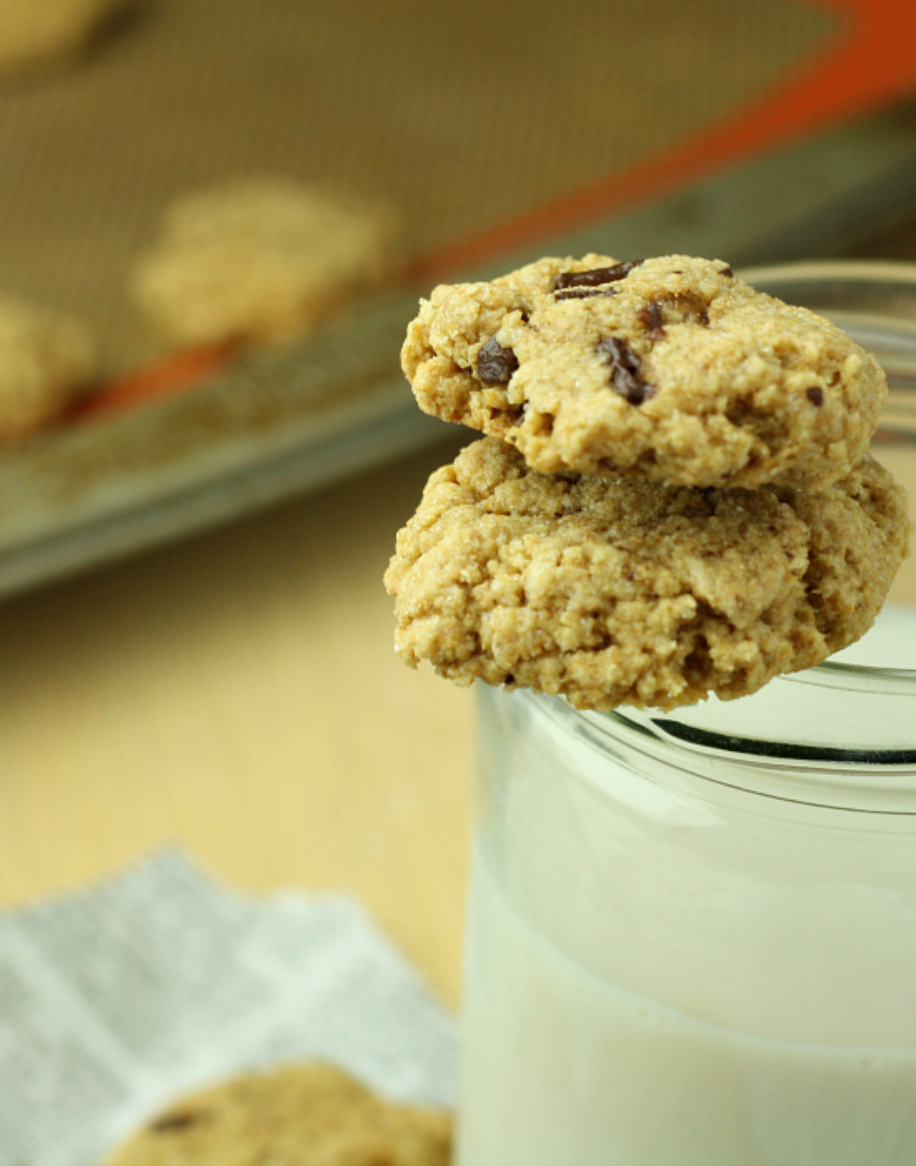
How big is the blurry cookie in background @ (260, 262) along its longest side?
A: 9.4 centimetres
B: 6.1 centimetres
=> B
